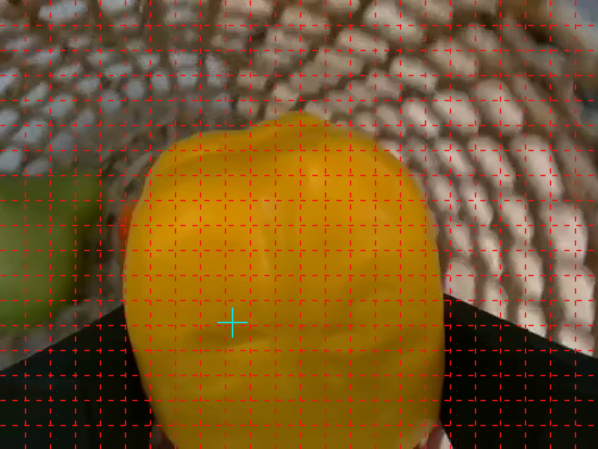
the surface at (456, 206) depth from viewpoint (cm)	21.6
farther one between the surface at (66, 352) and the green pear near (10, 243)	green pear near (10, 243)
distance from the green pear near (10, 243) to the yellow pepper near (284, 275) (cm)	15.4
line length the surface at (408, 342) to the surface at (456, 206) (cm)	15.6
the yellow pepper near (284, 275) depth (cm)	6.9
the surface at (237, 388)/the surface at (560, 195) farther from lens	surface at (560, 195)
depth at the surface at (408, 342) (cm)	7.6
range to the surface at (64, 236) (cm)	18.0
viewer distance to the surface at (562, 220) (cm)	16.2
